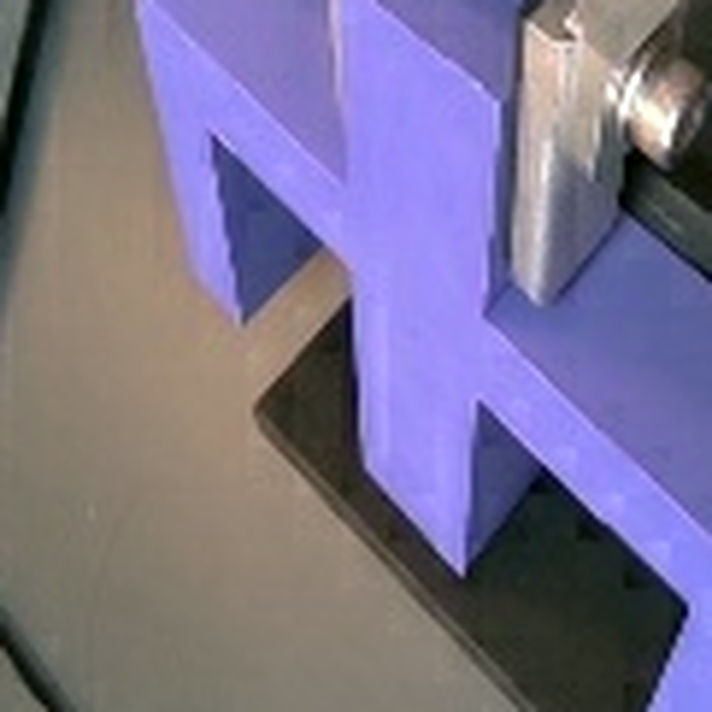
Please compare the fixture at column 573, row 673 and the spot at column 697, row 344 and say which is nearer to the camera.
spot at column 697, row 344
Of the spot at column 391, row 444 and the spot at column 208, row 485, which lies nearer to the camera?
spot at column 391, row 444
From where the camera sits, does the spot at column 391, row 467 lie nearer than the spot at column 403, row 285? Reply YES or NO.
NO
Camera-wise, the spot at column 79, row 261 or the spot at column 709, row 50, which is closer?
spot at column 709, row 50
